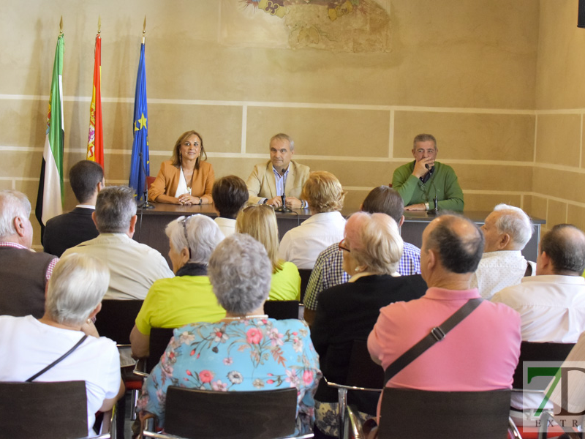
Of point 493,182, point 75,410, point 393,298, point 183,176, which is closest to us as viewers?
point 75,410

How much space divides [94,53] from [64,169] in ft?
3.61

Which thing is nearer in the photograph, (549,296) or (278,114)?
(549,296)

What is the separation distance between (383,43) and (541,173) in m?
1.93

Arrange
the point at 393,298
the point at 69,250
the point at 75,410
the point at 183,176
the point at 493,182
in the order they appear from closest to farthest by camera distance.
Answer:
the point at 75,410, the point at 393,298, the point at 69,250, the point at 183,176, the point at 493,182

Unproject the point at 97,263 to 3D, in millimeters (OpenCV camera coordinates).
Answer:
(-583, 130, 2236)

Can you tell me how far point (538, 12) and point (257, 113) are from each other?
2847 millimetres

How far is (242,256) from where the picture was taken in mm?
2265

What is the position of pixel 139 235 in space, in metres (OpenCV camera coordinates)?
(-1.13, 0.12, 5.50)

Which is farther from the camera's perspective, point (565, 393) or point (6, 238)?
point (6, 238)

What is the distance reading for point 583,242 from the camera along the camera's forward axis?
2753mm

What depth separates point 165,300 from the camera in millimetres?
2643

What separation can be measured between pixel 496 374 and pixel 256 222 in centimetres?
135

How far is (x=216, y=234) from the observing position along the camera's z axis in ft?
9.26

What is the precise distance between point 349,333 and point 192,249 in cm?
67

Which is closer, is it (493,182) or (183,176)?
(183,176)

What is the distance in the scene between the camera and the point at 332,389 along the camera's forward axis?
8.90 ft

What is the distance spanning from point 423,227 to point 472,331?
335 centimetres

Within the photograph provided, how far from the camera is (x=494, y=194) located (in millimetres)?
7352

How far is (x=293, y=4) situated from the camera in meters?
6.96

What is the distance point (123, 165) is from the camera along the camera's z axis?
23.1 feet

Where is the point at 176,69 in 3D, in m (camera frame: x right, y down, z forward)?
(-1.08, -1.39, 6.94)

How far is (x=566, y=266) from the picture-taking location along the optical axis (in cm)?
272
